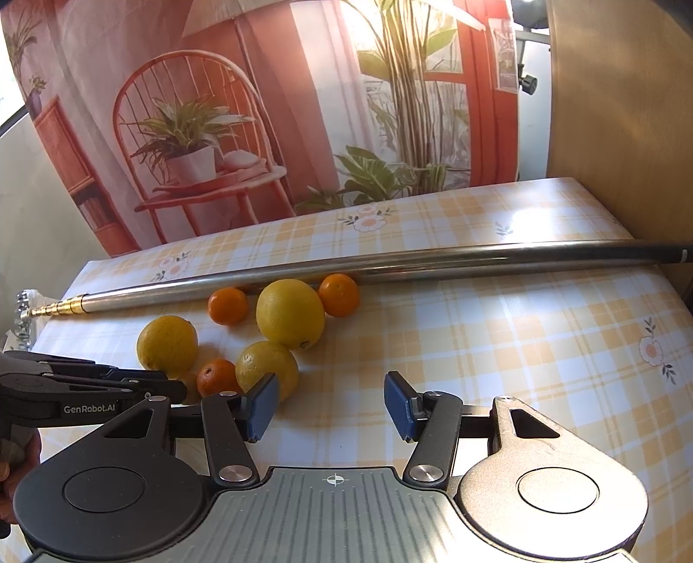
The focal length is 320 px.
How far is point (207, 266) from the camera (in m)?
0.396
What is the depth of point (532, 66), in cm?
51.4
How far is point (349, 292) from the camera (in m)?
0.266
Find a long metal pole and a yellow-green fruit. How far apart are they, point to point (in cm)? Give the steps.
Long metal pole: at (574, 255), depth ≈ 23.8 cm
Yellow-green fruit: at (289, 313), depth ≈ 23.7 cm
Offset in the image plane ≈ 26.2 cm
Depth offset = 23.8 − 23.7 = 0.1 cm
Distance = √(offset in the image plane² + depth offset²) = √(26.2² + 0.1²) = 26.2 cm
